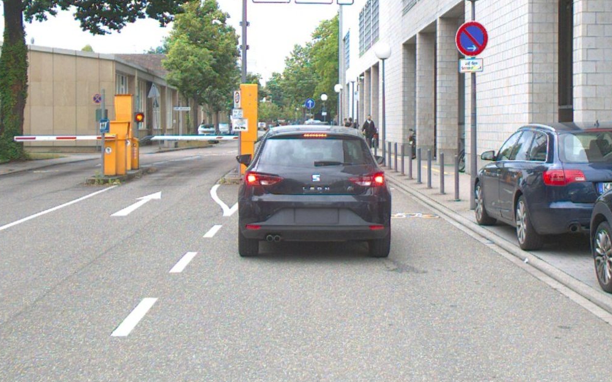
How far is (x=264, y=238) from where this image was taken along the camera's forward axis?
34.6 ft

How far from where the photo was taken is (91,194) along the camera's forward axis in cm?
2119

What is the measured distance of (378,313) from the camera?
8.08 metres

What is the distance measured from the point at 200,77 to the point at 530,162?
59.5 m

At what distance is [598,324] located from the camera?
25.4ft

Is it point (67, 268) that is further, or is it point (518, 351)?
point (67, 268)

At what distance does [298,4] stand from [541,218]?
16137mm

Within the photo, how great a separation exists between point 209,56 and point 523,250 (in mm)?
57084

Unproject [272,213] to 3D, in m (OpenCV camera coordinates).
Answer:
(-0.36, 0.22, 10.40)

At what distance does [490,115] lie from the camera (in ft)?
80.8

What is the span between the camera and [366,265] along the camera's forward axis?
421 inches

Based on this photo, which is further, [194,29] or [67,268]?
[194,29]

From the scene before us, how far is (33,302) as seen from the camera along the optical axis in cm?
844

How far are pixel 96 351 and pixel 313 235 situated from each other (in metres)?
3.97

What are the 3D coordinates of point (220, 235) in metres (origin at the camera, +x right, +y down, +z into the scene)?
(-1.14, 0.57, 13.37)

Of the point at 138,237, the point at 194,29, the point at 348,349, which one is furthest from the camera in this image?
the point at 194,29

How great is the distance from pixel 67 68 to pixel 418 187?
3486cm

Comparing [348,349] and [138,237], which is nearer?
[348,349]

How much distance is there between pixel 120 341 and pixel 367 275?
3.65 meters

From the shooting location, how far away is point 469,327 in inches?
298

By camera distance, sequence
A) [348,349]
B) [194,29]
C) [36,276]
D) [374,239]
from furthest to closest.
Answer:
1. [194,29]
2. [374,239]
3. [36,276]
4. [348,349]

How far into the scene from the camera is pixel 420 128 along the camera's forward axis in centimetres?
3839

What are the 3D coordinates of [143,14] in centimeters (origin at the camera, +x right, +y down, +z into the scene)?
(-661, -682, 3994)
